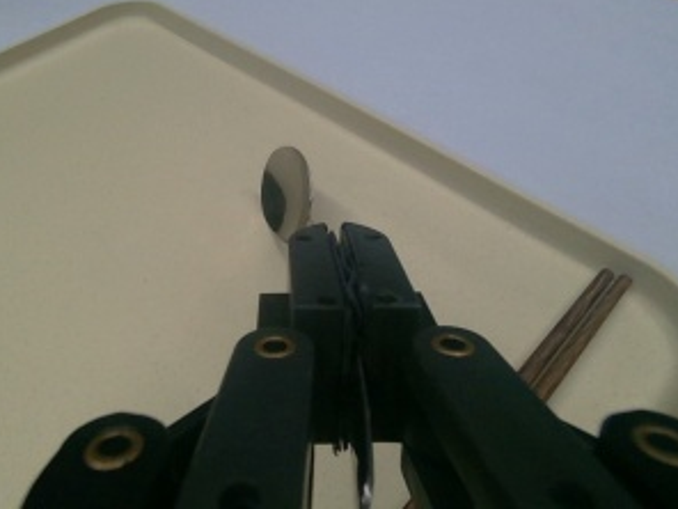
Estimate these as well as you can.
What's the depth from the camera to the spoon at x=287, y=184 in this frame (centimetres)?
Close to 19 centimetres.

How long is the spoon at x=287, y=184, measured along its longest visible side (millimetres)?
Maybe 37 millimetres.

